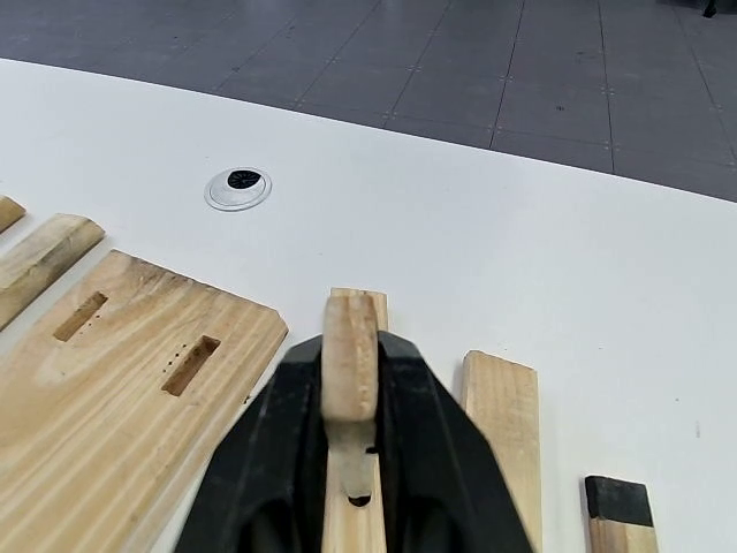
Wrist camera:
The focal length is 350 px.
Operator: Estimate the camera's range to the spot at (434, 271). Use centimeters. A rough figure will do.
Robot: 23
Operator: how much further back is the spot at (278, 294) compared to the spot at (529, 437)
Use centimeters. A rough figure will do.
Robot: 6
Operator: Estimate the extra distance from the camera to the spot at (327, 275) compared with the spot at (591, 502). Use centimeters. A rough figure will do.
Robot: 7
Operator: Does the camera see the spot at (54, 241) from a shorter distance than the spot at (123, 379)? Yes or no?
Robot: no
